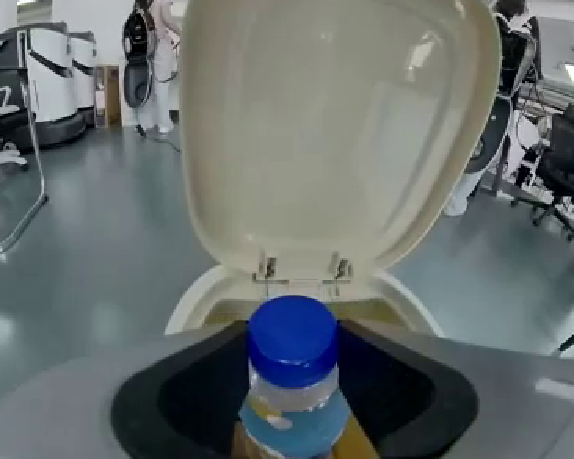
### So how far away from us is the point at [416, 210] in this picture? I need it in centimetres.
About 18.1 centimetres.

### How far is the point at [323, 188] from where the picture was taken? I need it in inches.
Depth: 6.7 inches.

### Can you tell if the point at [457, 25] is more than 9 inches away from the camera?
Nope

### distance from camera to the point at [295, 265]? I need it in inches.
8.1 inches.

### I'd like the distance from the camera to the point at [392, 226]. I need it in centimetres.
19.5 centimetres.

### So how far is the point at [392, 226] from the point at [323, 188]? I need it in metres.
I'd say 0.074 metres.

